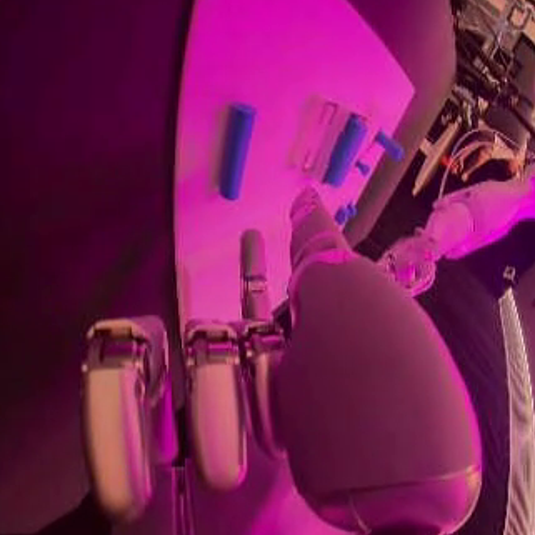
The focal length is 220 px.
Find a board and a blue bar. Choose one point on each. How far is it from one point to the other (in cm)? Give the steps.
Board: at (272, 47), depth ≈ 10.0 cm
Blue bar: at (237, 149), depth ≈ 11.7 cm
Gap across the image ≈ 5.3 cm
Depth gap = 11.7 − 10.0 = 1.7 cm
Distance = √(gap across the image² + depth gap²) = √(5.3² + 1.7²) = 5.6 cm
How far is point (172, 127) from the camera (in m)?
0.093
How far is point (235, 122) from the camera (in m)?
0.107
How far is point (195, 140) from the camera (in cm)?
10.7
